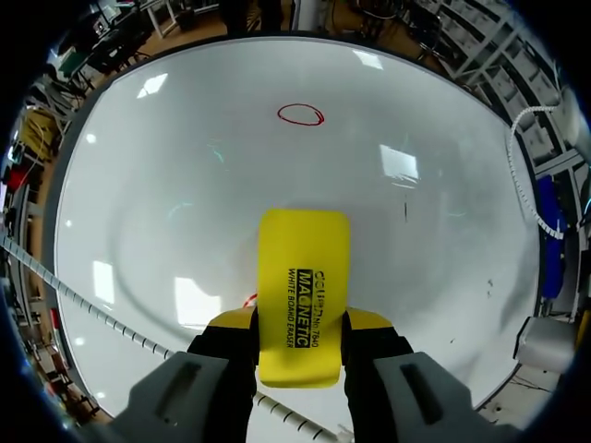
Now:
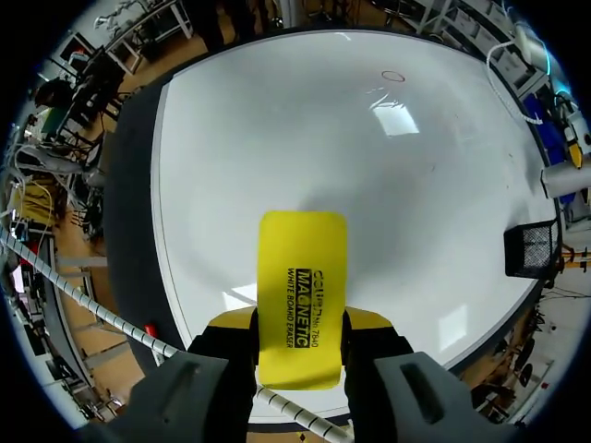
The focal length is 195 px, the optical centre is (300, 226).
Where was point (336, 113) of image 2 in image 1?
[158, 184]
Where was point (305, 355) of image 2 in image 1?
moved
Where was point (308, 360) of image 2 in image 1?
moved
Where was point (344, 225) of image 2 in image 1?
moved
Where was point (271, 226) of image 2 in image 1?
moved
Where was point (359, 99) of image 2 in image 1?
[200, 160]
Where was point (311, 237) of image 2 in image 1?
moved
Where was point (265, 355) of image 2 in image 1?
moved
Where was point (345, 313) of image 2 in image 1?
on the gripper
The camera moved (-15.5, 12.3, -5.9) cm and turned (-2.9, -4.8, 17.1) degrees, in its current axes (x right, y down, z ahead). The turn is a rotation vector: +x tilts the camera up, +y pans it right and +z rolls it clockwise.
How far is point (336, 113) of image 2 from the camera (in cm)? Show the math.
Same point in image 1: (158, 184)
Lens distortion: too large to triangulate
Depth by eye ~ 19.6 cm
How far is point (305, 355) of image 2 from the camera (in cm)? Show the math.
Same point in image 1: it moved, so can't triangulate
Depth by eye ~ 8.3 cm
